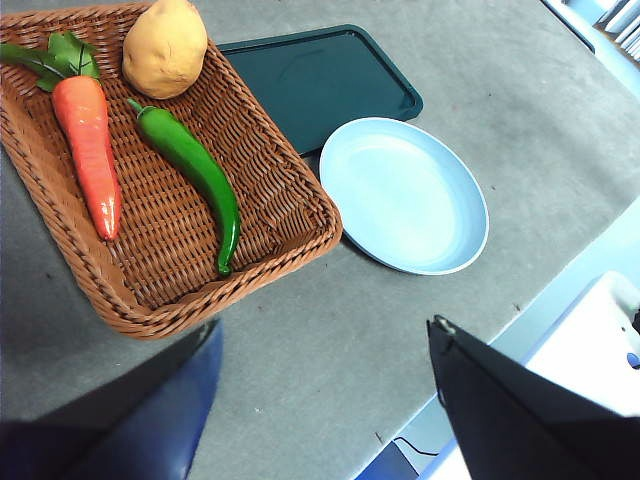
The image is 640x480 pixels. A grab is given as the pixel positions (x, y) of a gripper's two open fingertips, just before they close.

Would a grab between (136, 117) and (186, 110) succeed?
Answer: No

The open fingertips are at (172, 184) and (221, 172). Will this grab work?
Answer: Yes

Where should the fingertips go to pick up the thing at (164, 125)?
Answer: [[192, 215], [220, 163]]

